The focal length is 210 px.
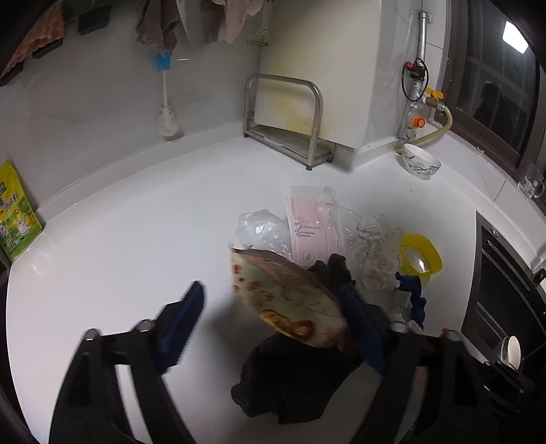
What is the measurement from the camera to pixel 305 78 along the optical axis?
1.004ft

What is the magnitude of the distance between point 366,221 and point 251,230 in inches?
4.48

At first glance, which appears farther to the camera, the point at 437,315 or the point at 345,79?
the point at 345,79

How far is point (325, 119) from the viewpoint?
1.047ft

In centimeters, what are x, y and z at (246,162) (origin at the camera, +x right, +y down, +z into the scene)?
(-5.2, -13.2, 39.7)

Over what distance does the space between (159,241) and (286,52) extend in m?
0.413

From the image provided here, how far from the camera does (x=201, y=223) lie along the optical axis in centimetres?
27.0

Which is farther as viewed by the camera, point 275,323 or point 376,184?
point 376,184

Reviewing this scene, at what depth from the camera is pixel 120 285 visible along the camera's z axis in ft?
0.624

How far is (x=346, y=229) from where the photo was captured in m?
0.202

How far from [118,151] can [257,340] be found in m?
0.411

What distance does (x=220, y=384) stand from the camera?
0.453 ft

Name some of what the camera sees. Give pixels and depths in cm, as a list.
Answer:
- white counter (136, 222): 26.1 cm
- black cloth (290, 382): 12.8 cm
- printed wrapper (286, 297): 11.1 cm

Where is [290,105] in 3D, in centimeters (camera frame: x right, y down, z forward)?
(3.5, -24.1, 35.6)

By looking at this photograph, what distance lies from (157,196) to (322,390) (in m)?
0.345

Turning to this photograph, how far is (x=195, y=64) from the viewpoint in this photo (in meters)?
0.300

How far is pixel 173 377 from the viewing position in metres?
0.135
